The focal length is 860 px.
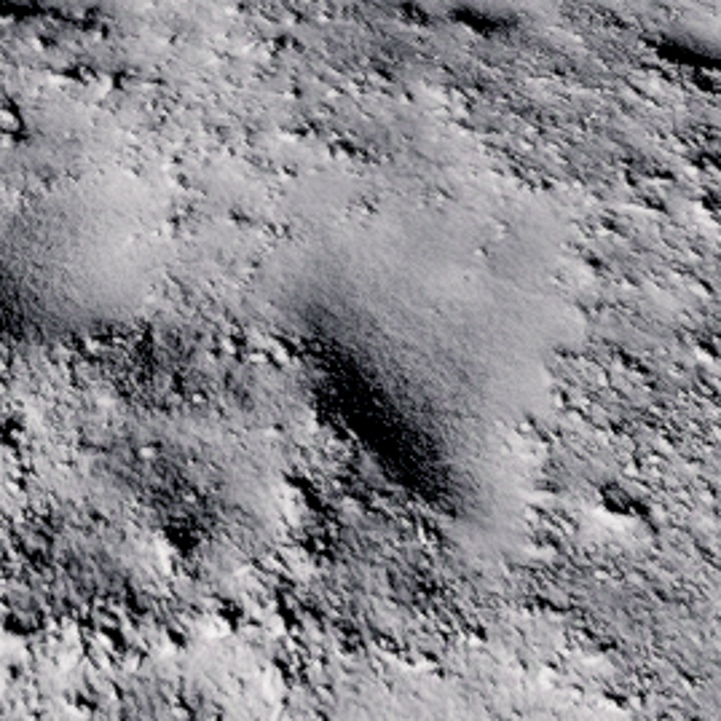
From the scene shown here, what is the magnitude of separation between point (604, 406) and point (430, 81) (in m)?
2.20

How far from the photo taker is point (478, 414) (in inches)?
132

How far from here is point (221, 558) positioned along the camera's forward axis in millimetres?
3135

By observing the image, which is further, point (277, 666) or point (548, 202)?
point (548, 202)

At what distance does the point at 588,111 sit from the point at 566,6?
1.11 m

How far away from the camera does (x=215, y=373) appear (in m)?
3.55

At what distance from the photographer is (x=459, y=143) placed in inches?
169

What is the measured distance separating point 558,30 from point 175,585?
3714 millimetres

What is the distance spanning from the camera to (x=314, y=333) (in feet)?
11.9

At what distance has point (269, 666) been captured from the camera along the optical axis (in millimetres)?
2937

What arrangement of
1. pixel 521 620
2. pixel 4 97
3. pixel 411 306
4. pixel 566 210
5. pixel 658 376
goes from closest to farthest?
pixel 521 620 < pixel 658 376 < pixel 411 306 < pixel 566 210 < pixel 4 97

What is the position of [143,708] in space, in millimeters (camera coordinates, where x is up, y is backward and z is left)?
(-960, -2907, 589)

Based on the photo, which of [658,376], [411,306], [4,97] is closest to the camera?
[658,376]

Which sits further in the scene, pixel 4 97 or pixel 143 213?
pixel 4 97

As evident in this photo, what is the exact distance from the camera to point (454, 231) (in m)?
3.92

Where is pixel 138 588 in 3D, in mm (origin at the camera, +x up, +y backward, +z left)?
(-677, -3108, 670)

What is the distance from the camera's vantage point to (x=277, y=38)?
15.9 ft

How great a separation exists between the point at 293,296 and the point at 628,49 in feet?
8.83

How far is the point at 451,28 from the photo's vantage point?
194 inches

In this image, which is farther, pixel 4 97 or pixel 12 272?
pixel 4 97

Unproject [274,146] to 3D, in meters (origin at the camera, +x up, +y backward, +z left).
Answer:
(1.08, -4.28, 0.42)

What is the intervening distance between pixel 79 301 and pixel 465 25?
2.75 meters

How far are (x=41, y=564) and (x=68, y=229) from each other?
1516 millimetres
